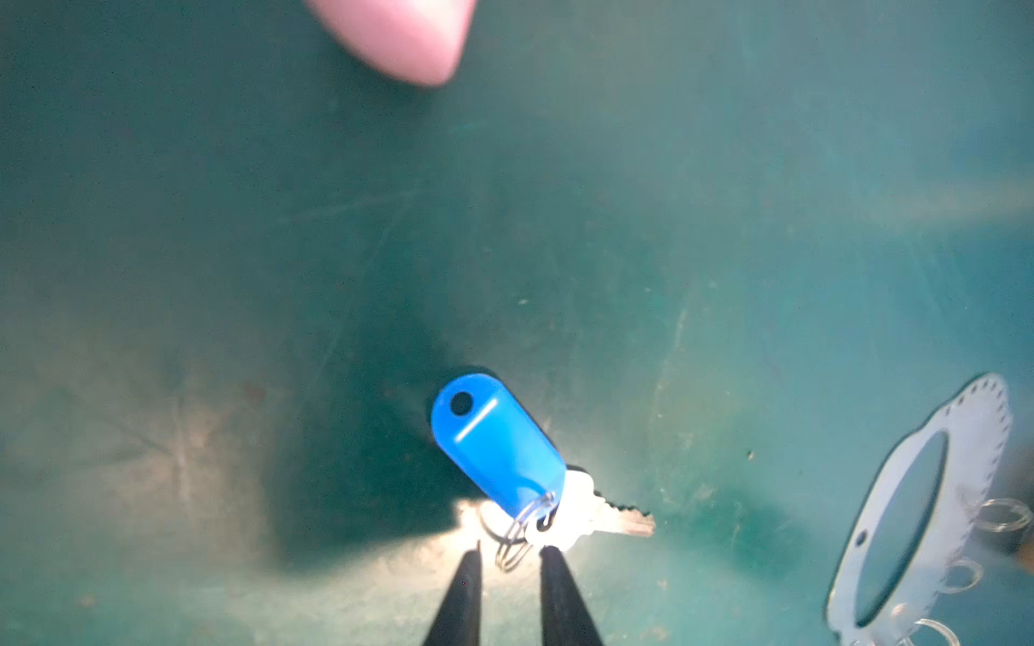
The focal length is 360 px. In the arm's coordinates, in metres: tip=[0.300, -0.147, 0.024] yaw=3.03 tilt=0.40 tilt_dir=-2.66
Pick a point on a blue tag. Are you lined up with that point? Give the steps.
Blue tag: at (490, 436)
Spot straight below the gripper: (488, 526)
Gap right in the image ≈ -0.003 m
Gap up in the image ≈ 0.032 m
Image right, in the arm's axes = (cos(yaw), sin(yaw)) = (cos(3.03), sin(3.03)) = (-0.994, 0.111)
Image up, in the arm's axes = (-sin(yaw), cos(yaw)) = (-0.111, -0.994)
Move = gap right · image right + gap up · image up = -0.003 · (-0.994, 0.111) + 0.032 · (-0.111, -0.994) = (-0.001, -0.032) m
New position = tip + move = (0.300, -0.147) + (-0.001, -0.032) = (0.299, -0.179) m
Distance to move = √((-0.001)² + (-0.032)²) = 0.032 m
Lined up (within 0.02 m)? 0.032 ≥ 0.02, so no
